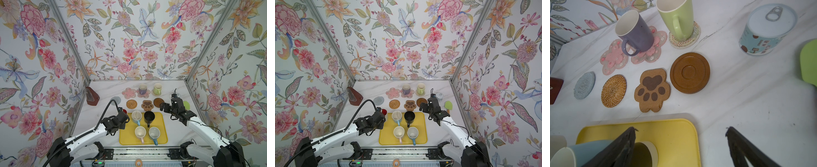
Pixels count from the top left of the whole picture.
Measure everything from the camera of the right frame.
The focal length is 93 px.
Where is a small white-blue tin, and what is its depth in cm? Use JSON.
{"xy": [768, 30], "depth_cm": 17.3}
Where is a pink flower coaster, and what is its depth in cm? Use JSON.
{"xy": [651, 55], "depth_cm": 32.0}
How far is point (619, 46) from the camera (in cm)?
38.9
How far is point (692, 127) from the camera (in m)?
0.212
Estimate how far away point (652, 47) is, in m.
0.329
